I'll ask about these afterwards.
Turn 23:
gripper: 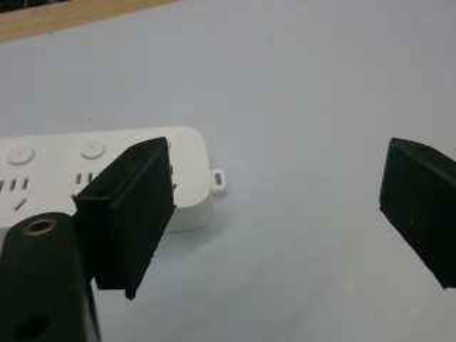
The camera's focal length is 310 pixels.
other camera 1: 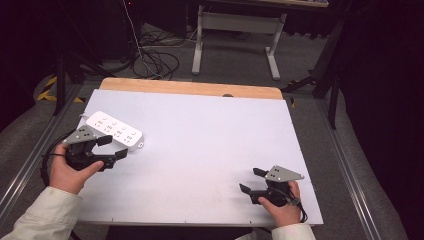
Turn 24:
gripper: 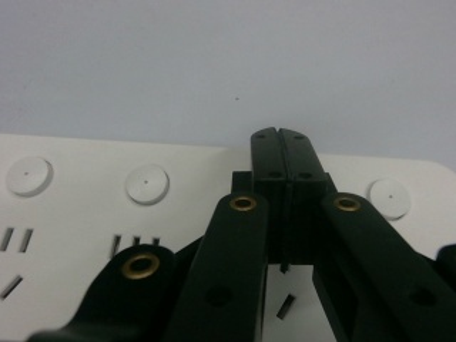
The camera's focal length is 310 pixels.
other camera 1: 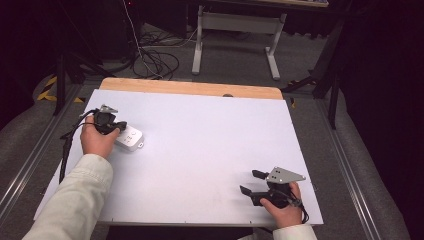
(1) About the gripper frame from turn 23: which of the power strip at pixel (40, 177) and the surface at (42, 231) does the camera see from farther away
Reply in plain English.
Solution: I'd go with the power strip at pixel (40, 177).
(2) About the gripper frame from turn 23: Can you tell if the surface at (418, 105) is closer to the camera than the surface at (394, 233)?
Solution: no
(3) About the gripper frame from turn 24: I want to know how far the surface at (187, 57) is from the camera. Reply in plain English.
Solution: It's roughly 6.8 inches from the lens.
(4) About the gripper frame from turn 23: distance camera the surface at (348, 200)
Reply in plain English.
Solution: 9.0 inches, roughly.
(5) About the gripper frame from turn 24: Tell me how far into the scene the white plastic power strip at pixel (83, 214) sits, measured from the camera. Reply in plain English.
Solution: Roughly 4.2 inches from the viewpoint.
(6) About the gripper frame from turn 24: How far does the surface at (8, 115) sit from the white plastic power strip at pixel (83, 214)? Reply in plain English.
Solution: Close to 3.7 inches.
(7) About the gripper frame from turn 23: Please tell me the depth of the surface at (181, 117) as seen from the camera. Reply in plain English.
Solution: It's roughly 10.8 inches from the lens.
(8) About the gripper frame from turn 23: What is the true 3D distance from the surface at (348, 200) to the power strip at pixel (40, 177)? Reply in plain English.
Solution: They're about 8.2 inches apart.
